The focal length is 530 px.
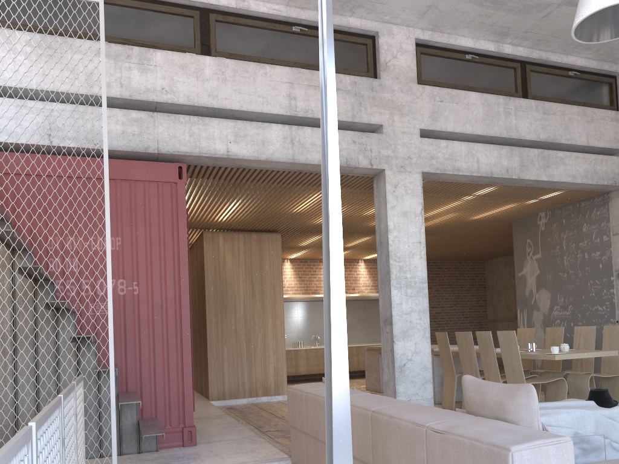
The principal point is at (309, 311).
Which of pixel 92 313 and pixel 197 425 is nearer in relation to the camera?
pixel 92 313

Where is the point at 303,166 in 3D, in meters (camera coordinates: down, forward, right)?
(-1.74, 6.33, -0.08)

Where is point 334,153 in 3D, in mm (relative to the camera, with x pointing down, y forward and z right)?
(-645, 2155, 102)

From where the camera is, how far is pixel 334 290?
212 centimetres

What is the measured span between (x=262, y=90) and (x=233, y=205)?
7.54 feet

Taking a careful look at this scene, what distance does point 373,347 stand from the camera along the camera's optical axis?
10.8 m

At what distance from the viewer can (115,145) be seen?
5.52 meters

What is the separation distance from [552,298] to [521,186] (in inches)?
105

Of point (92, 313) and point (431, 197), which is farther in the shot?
point (431, 197)

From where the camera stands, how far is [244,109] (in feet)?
19.7

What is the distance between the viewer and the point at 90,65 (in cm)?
547

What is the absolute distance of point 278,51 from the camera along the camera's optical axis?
20.6 feet

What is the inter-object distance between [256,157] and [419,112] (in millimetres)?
2301

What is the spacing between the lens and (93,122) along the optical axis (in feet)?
17.9

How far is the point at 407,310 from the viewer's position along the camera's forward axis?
658 cm

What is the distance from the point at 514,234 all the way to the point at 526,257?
567 millimetres

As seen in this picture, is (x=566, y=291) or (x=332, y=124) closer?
(x=332, y=124)

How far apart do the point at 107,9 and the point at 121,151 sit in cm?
155

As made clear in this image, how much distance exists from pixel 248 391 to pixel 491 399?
7465 mm

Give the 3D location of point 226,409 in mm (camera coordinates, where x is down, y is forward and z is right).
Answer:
(1684, 9150, -1435)

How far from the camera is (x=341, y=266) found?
214cm

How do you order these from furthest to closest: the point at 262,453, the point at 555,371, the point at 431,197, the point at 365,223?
1. the point at 365,223
2. the point at 431,197
3. the point at 555,371
4. the point at 262,453

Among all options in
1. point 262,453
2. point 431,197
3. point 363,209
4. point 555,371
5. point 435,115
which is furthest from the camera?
point 363,209
